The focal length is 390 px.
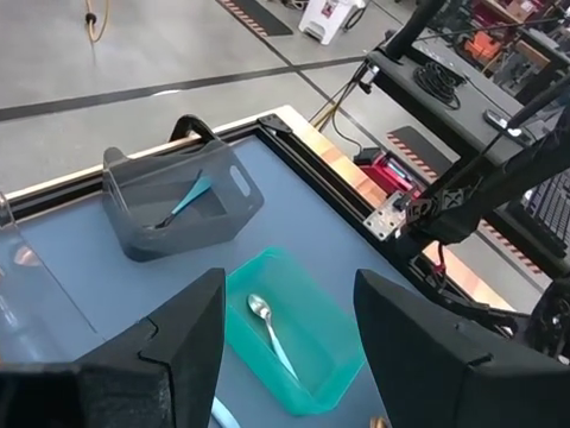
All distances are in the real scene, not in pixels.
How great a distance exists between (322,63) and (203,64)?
1.296m

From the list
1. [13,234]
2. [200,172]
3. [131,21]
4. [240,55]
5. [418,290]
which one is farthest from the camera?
[240,55]

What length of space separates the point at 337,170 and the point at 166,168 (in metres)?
0.376

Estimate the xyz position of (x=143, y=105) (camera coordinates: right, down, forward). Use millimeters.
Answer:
(-756, -578, 1994)

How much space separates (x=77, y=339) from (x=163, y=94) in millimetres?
1988

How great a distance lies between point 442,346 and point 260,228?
558 millimetres

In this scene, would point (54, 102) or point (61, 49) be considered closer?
point (54, 102)

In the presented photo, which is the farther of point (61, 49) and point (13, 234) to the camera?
point (61, 49)

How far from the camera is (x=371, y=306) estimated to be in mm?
95

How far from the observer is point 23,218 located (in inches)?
17.37

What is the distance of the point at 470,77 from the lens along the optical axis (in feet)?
4.016

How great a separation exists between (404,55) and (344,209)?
553 millimetres

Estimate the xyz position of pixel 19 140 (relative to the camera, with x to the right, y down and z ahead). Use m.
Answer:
(-1.085, -0.299, 1.484)

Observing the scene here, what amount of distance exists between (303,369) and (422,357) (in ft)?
1.487

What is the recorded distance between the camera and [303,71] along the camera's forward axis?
10.433ft

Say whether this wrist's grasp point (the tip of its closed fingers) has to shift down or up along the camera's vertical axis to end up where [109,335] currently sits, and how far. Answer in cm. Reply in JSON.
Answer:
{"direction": "down", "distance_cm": 11.4}

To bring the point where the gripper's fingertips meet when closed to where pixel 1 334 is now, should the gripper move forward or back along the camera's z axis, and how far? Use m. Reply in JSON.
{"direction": "forward", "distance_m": 0.246}

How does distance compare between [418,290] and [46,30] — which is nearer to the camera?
[418,290]

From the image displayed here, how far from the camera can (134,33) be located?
241.0 centimetres

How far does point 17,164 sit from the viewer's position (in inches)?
55.62

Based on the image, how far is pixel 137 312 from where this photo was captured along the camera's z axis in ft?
1.436

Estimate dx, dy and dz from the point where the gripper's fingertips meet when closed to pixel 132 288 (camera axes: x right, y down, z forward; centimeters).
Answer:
(-18.8, 7.0, 34.3)

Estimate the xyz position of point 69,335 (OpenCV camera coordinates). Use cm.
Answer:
(-22.7, 12.8, 38.5)

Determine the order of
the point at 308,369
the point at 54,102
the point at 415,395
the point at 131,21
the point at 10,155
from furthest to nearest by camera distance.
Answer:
the point at 131,21
the point at 54,102
the point at 10,155
the point at 308,369
the point at 415,395

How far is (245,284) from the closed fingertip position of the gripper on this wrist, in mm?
421

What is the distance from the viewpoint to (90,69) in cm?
198.5

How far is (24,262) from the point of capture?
16.13 inches
